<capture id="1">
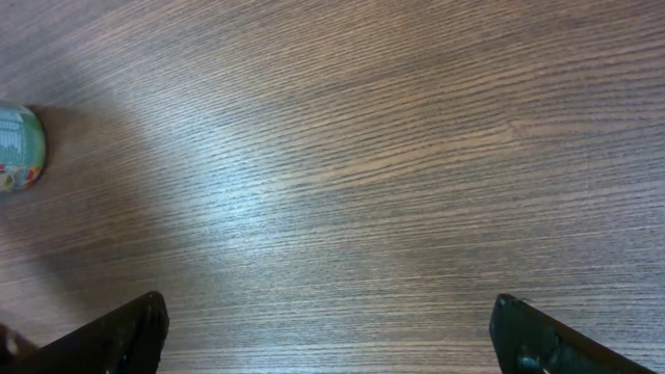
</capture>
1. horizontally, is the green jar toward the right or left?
left
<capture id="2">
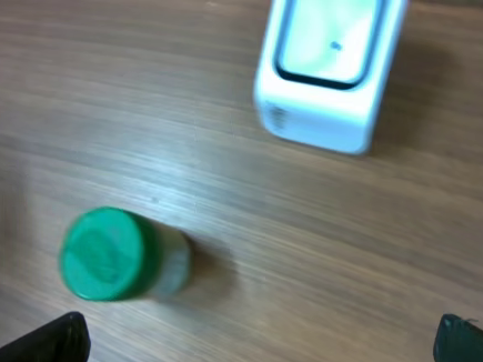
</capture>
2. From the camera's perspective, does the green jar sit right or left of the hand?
left
